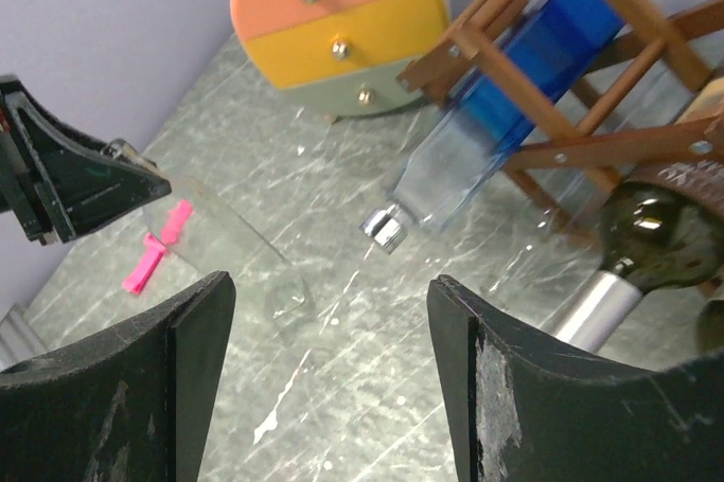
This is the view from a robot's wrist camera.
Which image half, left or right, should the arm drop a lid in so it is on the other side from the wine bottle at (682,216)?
Left
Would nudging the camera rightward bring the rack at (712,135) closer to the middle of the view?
Yes
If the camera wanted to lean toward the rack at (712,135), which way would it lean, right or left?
Right
